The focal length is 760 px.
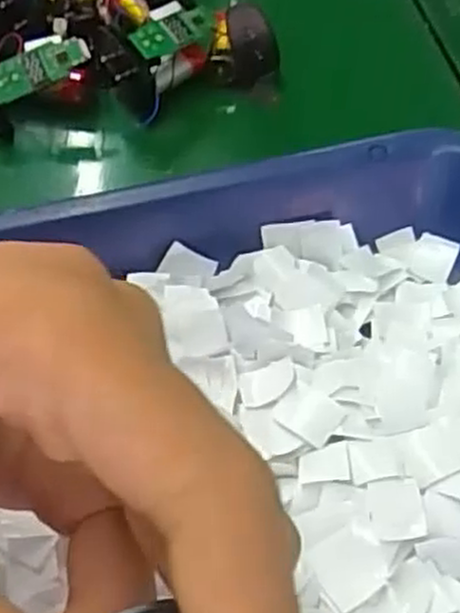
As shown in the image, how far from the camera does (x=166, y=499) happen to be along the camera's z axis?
0.100 meters

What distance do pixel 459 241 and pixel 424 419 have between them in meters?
0.080

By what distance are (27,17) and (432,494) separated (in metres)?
0.263

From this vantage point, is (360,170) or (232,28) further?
(232,28)

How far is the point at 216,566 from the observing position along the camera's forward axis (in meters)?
0.094

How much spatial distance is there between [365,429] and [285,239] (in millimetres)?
81

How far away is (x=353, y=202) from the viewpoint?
281 millimetres

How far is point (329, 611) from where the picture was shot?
20.5cm

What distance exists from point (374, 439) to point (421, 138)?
117 mm

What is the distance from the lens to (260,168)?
0.895 ft

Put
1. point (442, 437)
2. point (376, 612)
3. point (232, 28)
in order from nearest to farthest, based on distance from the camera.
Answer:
point (376, 612), point (442, 437), point (232, 28)

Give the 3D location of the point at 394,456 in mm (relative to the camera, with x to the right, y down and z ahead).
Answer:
(50, 46, 228)

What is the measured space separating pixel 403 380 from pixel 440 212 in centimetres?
7.6

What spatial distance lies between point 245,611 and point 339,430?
0.472ft

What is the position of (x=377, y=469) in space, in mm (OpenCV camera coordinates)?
(44, 49, 225)

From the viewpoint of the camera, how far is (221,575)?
0.094 meters

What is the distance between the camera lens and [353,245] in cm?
28.3

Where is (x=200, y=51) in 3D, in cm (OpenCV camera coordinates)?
(-1.3, -11.4, 34.2)

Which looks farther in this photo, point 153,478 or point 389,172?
point 389,172

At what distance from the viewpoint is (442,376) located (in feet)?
0.799

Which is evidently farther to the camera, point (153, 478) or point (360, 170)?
point (360, 170)

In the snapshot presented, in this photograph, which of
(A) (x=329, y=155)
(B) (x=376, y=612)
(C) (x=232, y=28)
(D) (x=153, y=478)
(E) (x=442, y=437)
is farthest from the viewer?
(C) (x=232, y=28)

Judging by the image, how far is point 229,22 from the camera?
325 millimetres
